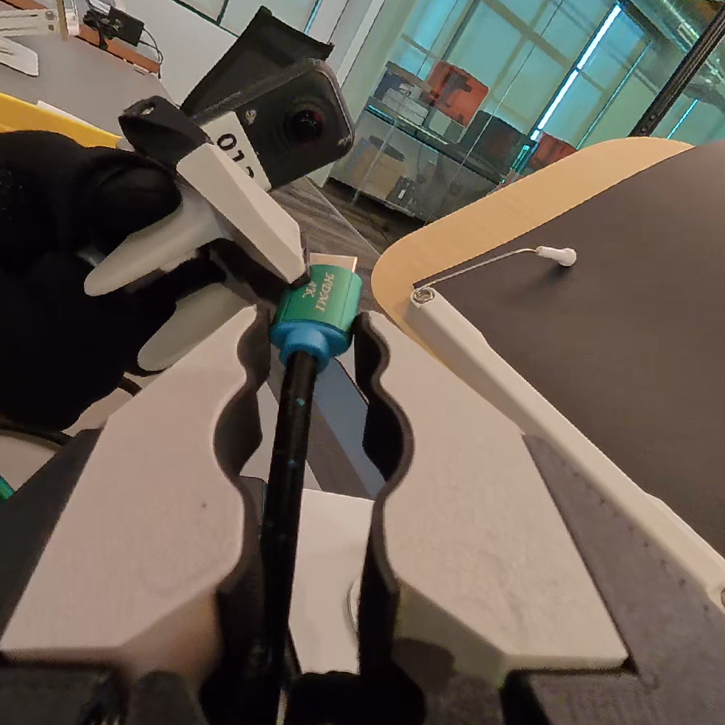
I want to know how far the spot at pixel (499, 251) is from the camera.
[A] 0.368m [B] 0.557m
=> [A]
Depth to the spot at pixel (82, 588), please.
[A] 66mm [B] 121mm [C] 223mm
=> [A]
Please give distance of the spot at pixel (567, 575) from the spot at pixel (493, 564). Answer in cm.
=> 0.9cm
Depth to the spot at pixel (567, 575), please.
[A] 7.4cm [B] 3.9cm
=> [A]
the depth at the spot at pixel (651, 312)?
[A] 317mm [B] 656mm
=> [A]
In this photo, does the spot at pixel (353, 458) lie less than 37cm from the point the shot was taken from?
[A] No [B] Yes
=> [A]
